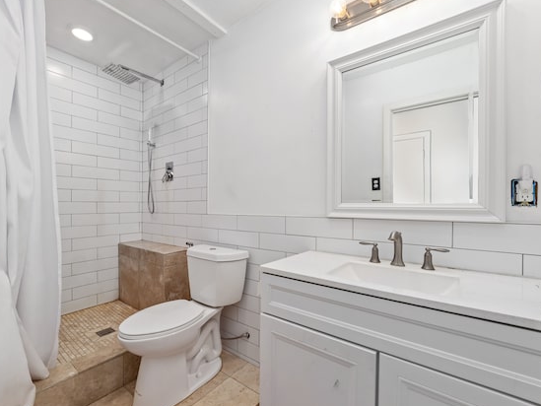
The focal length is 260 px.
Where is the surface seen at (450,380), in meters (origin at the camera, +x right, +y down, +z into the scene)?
(0.50, 0.50, 0.76)

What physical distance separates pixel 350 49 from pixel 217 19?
1006 mm

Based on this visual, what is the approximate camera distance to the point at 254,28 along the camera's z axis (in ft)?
5.70

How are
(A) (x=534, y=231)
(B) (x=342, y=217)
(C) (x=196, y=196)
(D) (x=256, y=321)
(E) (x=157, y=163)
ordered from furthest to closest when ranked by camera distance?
(E) (x=157, y=163), (C) (x=196, y=196), (D) (x=256, y=321), (B) (x=342, y=217), (A) (x=534, y=231)

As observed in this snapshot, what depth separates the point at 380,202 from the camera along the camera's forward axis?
131cm

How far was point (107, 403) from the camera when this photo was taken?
1390 millimetres

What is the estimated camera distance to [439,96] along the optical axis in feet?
3.93

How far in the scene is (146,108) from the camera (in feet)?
8.47

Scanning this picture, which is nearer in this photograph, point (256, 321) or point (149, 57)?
point (256, 321)

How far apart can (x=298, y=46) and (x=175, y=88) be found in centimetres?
124

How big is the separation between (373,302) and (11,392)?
155 cm

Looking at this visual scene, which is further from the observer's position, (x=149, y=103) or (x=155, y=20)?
(x=149, y=103)

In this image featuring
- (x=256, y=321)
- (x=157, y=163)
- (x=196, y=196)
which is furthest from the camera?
(x=157, y=163)

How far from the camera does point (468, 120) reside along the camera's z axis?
1.13 m

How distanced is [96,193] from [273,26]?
199 centimetres

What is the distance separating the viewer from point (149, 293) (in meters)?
1.96

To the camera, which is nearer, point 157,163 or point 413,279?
point 413,279

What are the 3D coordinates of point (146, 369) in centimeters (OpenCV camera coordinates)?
(-66, 87, 134)

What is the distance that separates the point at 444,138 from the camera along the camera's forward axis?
1192 millimetres

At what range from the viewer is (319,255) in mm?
1368

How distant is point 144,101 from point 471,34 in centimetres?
261

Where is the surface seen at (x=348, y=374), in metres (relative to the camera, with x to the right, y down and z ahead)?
(0.27, 0.60, 0.93)

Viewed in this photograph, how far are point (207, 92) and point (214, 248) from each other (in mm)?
1214
